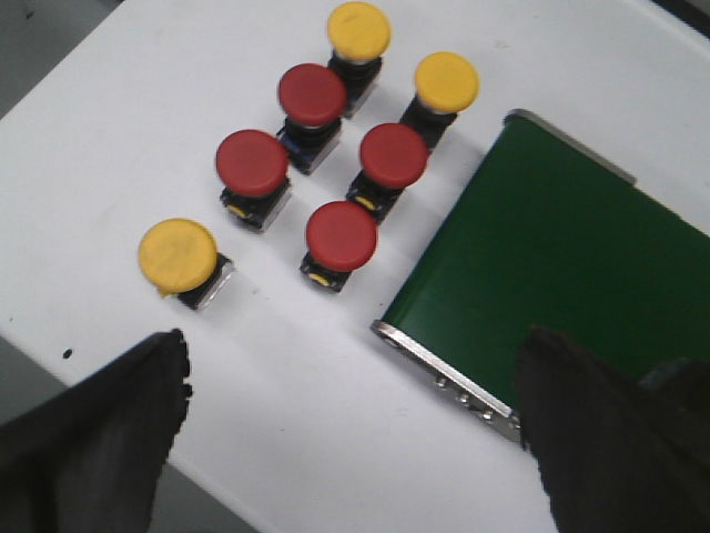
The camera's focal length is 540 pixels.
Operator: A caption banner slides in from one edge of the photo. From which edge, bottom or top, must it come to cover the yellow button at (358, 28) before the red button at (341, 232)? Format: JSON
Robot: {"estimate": "top"}
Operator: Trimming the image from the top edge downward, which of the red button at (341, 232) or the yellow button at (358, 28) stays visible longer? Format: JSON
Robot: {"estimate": "the red button"}
